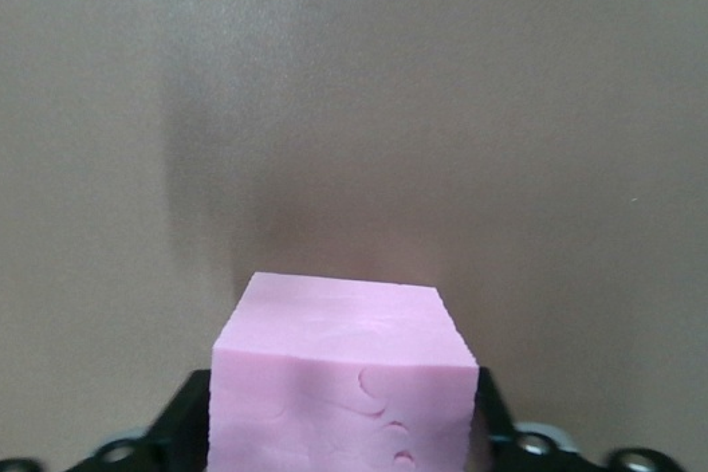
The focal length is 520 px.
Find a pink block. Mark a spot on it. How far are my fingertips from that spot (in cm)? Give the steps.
Where the fingertips would meet: at (341, 385), depth ≈ 16.4 cm
Pink block: at (341, 405), depth ≈ 11.4 cm
Ahead = object depth - fingertip depth = 11.4 - 16.4 = -5.0 cm
Right of the fingertips ≈ 0.3 cm
Down from the fingertips ≈ -1.4 cm
Straight-line distance = sqrt(ahead^2 + right^2 + down^2) = sqrt((-5.0)^2 + 0.3^2 + (-1.4)^2) = 5.2 cm
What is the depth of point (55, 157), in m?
0.167
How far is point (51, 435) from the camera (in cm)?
18.1
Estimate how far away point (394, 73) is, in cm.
16.8
